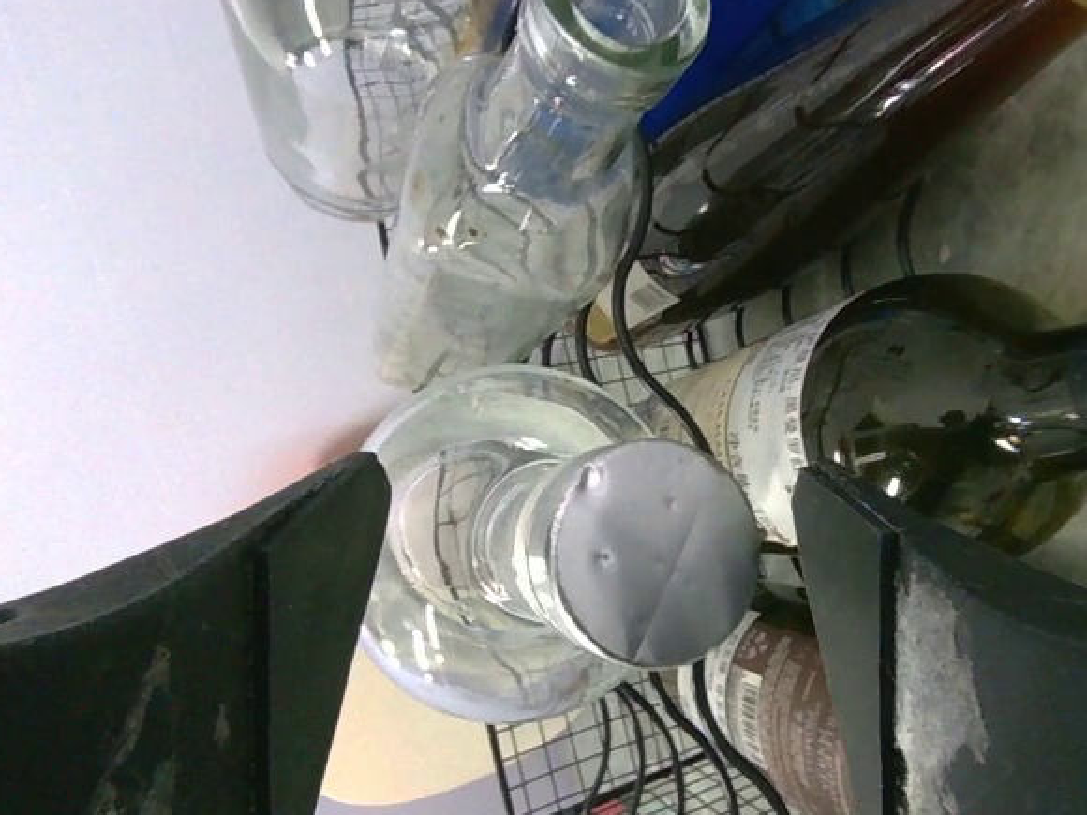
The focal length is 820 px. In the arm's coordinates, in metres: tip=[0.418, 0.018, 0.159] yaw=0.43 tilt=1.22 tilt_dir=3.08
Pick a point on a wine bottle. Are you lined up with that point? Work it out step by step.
Wine bottle: pixel (924, 390)
Where the gripper would land if lowered straight down: (930, 406)
Gap right in the image ≈ -0.002 m
Gap up in the image ≈ 0.002 m
Image right, in the arm's axes = (cos(yaw), sin(yaw)) = (cos(0.43), sin(0.43)) = (0.909, 0.417)
Image up, in the arm's axes = (-sin(yaw), cos(yaw)) = (-0.417, 0.909)
Move = gap right × image right + gap up × image up = -0.002 × (0.909, 0.417) + 0.002 × (-0.417, 0.909) = (-0.003, 0.001) m
New position = tip + move = (0.418, 0.018) + (-0.003, 0.001) = (0.415, 0.019) m
Distance to move = √((-0.003)² + 0.001²) = 0.003 m
Lined up (within 0.02 m)? 0.003 < 0.02, so yes
